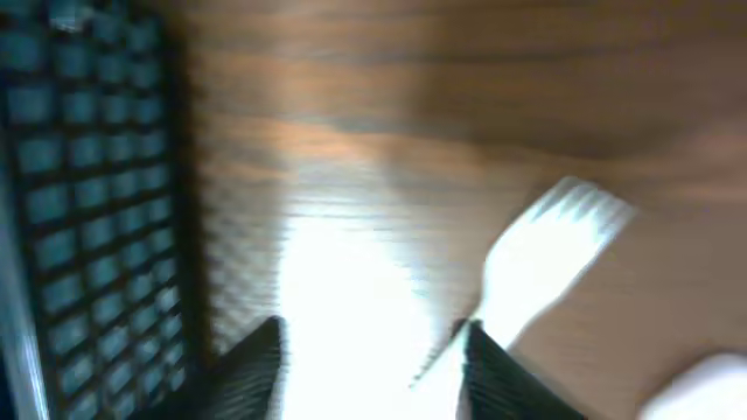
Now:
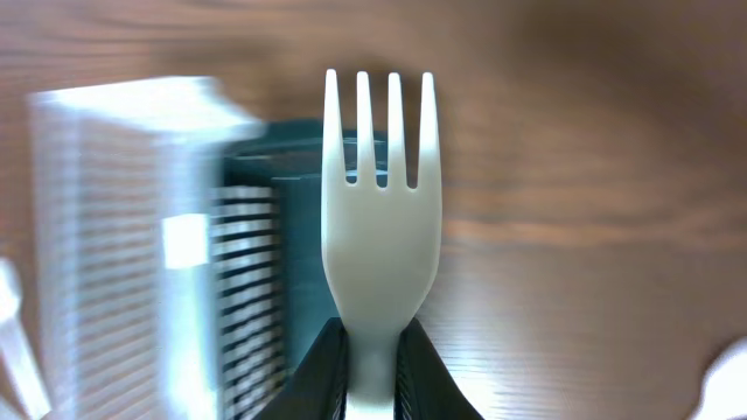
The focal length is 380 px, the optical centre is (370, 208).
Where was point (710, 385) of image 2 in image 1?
[658, 417]
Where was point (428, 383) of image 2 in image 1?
on the gripper
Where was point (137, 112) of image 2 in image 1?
out of view
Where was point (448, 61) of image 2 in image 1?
out of view
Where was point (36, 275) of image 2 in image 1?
out of view
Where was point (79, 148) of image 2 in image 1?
out of view
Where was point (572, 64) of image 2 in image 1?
out of view
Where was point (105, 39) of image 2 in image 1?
out of view
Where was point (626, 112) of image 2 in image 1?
out of view
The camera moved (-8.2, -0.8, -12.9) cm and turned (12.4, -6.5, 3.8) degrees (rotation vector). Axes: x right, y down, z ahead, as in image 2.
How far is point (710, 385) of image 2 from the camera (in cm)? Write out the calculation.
Match in image 1: (658, 417)
Lens distortion: small
Without the rotation = (658, 417) rotated by (-12.4, 6.5, -3.8) degrees = (814, 547)
Parallax in y = 547 - 385 = 162 px
Pixels from centre = 547 - 208 = 339 px
Depth = (focal length * move down - pixels from centre * move ahead) / parallax = (380 * (-0.8) - 339 * (-12.9)) / 162 = (-304 - (-4373.1)) / 162 = 4069.1 / 162 = 25.1 cm
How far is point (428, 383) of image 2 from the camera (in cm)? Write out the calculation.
Match in image 1: it moves with the camera, so can't triangulate
Depth ~ 6.4 cm
